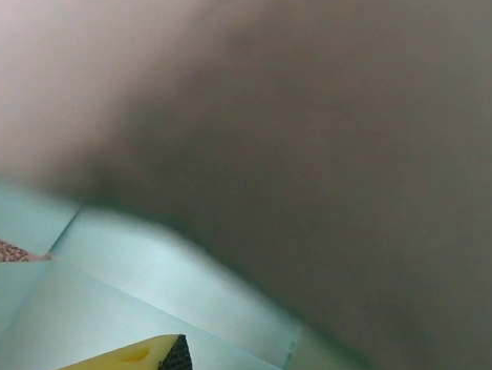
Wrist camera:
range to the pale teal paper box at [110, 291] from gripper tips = 8.6 cm
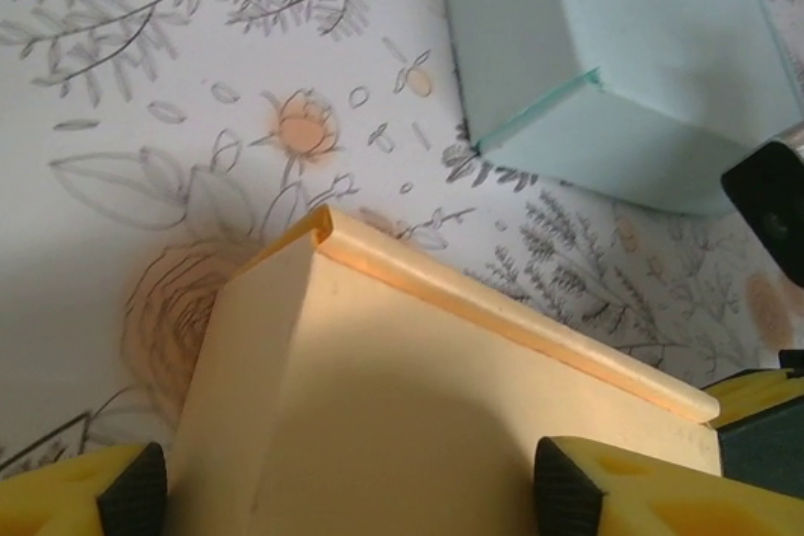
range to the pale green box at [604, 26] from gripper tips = 13.3 cm
